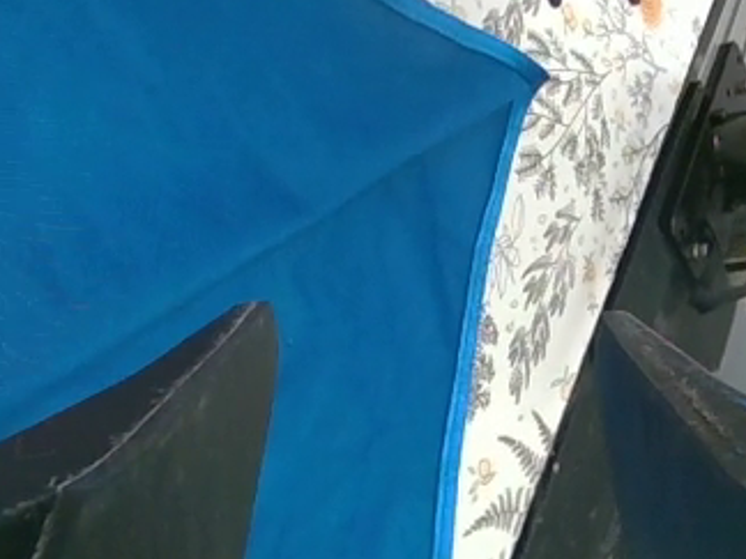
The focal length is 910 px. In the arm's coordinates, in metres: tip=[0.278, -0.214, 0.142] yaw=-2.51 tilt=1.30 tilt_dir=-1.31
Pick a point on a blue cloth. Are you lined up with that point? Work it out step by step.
Blue cloth: at (102, 100)
Spot straight below the gripper: (52, 357)
Offset right in the image ≈ 0.005 m
Offset up in the image ≈ 0.068 m
Image right, in the arm's axes = (cos(yaw), sin(yaw)) = (cos(-2.51), sin(-2.51)) = (-0.807, -0.590)
Image up, in the arm's axes = (-sin(yaw), cos(yaw)) = (0.590, -0.807)
Move = offset right · image right + offset up · image up = 0.005 · (-0.807, -0.590) + 0.068 · (0.590, -0.807) = (0.036, -0.058) m
Target = tip + move = (0.278, -0.214) + (0.036, -0.058) = (0.314, -0.272) m
Length of the move = √(0.036² + (-0.058)²) = 0.068 m
Lined up (within 0.02 m)? 0.068 ≥ 0.02, so no
